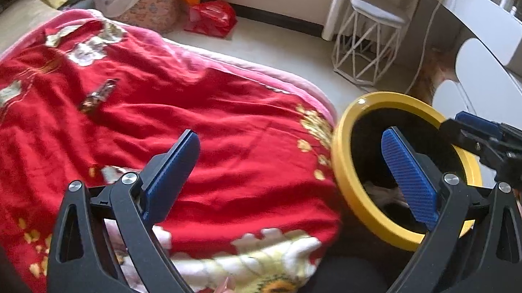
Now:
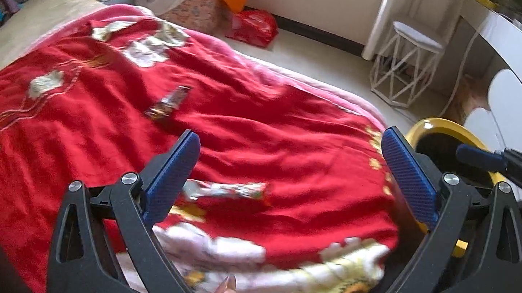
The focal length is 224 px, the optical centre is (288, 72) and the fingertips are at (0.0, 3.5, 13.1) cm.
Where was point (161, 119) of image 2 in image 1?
[89, 111]
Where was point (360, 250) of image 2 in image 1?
[284, 242]
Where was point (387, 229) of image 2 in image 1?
[321, 219]
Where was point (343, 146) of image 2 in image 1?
[267, 128]
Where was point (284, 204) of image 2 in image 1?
[195, 189]
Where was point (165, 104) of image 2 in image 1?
[94, 97]
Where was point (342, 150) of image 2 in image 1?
[265, 132]
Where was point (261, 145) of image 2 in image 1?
[178, 130]
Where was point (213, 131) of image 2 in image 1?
[134, 119]
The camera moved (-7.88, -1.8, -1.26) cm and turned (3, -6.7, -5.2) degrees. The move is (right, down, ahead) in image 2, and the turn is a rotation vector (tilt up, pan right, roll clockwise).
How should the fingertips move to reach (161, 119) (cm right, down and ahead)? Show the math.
In image 1: (89, 111)
Lens distortion: too large to triangulate
Estimated depth ≈ 24.2 cm
Right of the camera ≈ -15.8 cm
Down from the camera ≈ 5.9 cm
From the fingertips = (right, down, depth) - fingertips = (-15.8, 5.9, 24.2) - (0.0, 3.5, 13.1) = (-15.8, 2.4, 11.1) cm
Would closing now pinch that exact spot? no
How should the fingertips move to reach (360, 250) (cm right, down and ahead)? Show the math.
In image 1: (284, 242)
Lens distortion: too large to triangulate
Estimated depth ≈ 17.4 cm
Right of the camera ≈ 7.9 cm
Down from the camera ≈ 19.3 cm
From the fingertips = (right, down, depth) - fingertips = (7.9, 19.3, 17.4) - (0.0, 3.5, 13.1) = (7.9, 15.8, 4.3) cm
Would closing now pinch that exact spot? no
